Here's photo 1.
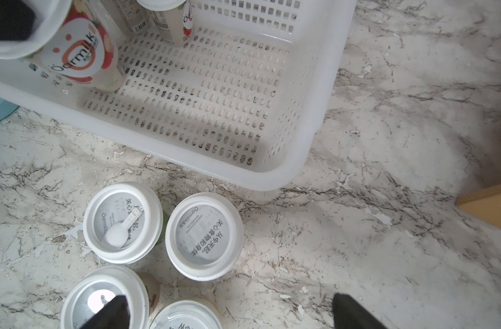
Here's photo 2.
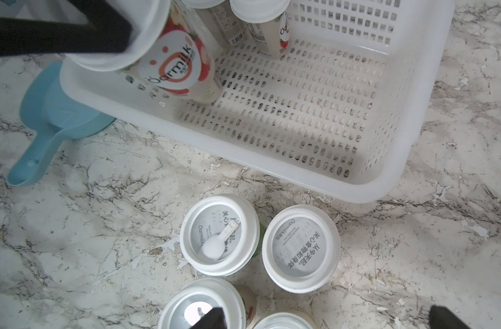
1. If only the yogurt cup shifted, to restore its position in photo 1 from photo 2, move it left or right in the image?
Left.
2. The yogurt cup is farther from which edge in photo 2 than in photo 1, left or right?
Left.
